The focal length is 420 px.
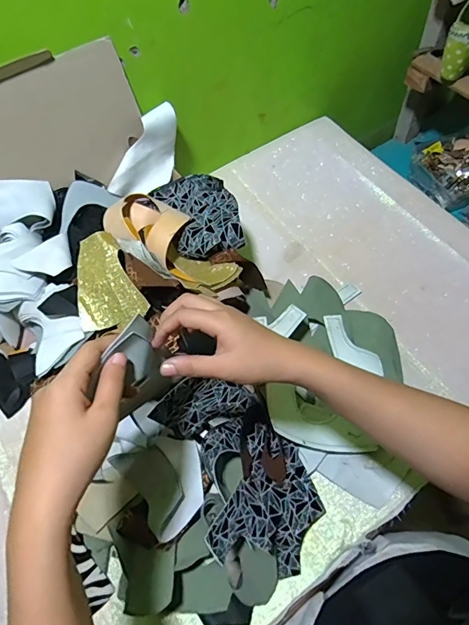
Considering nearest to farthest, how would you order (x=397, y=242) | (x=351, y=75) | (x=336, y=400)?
(x=336, y=400) < (x=397, y=242) < (x=351, y=75)

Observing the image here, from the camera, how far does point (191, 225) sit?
551mm

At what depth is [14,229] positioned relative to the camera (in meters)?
0.562

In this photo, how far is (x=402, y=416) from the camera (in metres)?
0.365

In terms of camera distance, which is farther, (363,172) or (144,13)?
(363,172)

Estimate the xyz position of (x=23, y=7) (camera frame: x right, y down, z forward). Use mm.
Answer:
(-230, -333, 436)

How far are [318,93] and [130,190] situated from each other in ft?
1.476

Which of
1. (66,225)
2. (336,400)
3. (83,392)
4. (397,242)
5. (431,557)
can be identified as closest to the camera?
(83,392)

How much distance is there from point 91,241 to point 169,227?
0.315ft

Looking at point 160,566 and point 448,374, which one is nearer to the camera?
point 160,566

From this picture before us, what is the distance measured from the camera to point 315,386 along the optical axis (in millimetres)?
371

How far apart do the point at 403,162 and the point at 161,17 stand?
60.0 centimetres

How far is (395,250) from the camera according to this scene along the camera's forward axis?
66.9cm

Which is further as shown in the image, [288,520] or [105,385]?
[288,520]

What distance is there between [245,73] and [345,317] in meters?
0.427

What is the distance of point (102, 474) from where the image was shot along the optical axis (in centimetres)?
52.7

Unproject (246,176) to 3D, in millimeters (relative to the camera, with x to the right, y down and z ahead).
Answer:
(25, -259, 772)

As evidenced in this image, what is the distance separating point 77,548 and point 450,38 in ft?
2.935

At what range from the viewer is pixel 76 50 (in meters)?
0.492

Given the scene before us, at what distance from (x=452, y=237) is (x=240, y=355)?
0.482 m

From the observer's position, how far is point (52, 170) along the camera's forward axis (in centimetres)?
57.4

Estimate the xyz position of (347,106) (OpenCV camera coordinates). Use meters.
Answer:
(0.253, -0.457, 0.877)

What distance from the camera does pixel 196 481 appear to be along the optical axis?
0.513m
